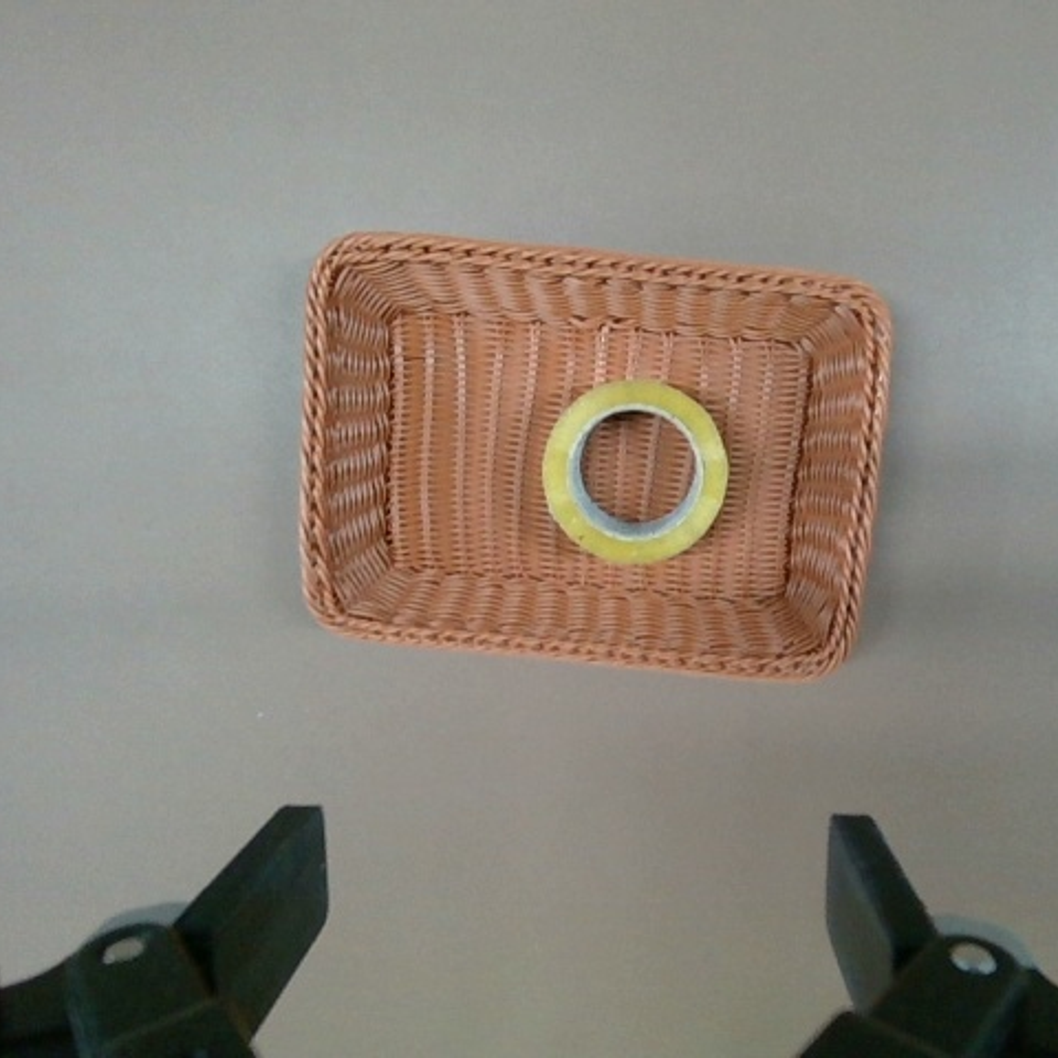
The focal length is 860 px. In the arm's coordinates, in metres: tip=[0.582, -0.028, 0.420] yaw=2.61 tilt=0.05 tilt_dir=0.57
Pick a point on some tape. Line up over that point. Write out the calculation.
Tape: pixel (635, 474)
Spot straight below the gripper: (629, 562)
Gap right in the image ≈ 0.005 m
Gap up in the image ≈ 0.051 m
Image right, in the arm's axes = (cos(yaw), sin(yaw)) = (cos(2.61), sin(2.61)) = (-0.862, 0.507)
Image up, in the arm's axes = (-sin(yaw), cos(yaw)) = (-0.507, -0.862)
Move = gap right × image right + gap up × image up = 0.005 × (-0.862, 0.507) + 0.051 × (-0.507, -0.862) = (-0.030, -0.041) m
Target = tip + move = (0.582, -0.028) + (-0.030, -0.041) = (0.552, -0.069) m
Length of the move = √((-0.030)² + (-0.041)²) = 0.051 m
Already lined up (within 0.02 m)? 0.051 ≥ 0.02, so no
